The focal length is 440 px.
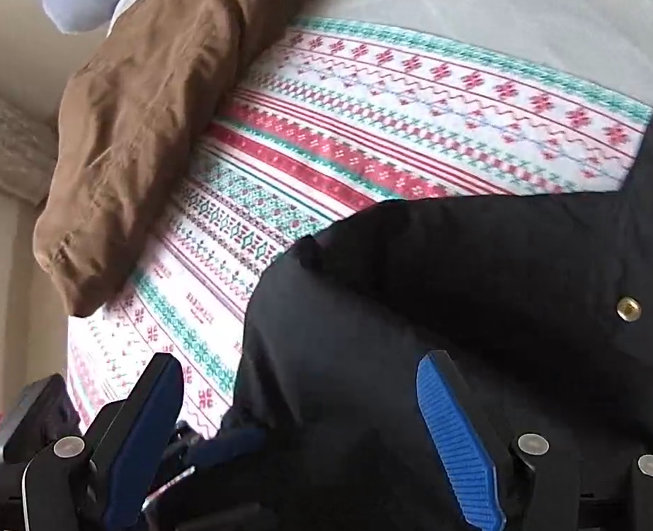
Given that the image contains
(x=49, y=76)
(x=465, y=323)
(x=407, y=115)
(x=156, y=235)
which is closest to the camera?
(x=465, y=323)

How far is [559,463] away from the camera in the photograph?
6.8cm

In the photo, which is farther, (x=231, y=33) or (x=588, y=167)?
(x=231, y=33)

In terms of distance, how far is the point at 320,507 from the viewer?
194 mm

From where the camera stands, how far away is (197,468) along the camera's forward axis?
222mm

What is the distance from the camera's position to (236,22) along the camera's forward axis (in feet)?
1.19

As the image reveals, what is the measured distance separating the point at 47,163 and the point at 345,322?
5.339 ft

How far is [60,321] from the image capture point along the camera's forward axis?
1203 millimetres

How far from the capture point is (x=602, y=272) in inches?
7.03

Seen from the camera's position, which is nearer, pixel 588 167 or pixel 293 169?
pixel 588 167

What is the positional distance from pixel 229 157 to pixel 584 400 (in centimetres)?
32.6

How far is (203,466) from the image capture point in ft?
0.73

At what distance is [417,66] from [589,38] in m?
0.14

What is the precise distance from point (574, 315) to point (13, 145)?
5.613 feet

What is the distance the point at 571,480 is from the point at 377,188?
0.25 metres

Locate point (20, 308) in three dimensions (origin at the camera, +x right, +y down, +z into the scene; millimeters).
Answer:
(-1098, 170, 1297)

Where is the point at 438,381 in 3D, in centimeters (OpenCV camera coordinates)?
(2.6, 2.7, 9.9)

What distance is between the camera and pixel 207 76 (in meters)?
0.36

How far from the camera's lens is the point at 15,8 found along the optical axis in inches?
41.82

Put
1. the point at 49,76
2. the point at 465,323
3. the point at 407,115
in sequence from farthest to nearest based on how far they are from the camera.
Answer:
the point at 49,76 > the point at 407,115 > the point at 465,323

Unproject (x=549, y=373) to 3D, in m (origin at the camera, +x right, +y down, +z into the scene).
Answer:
(0.105, 0.052, 0.184)

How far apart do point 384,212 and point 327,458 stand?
0.443ft

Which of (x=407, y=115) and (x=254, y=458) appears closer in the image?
(x=254, y=458)
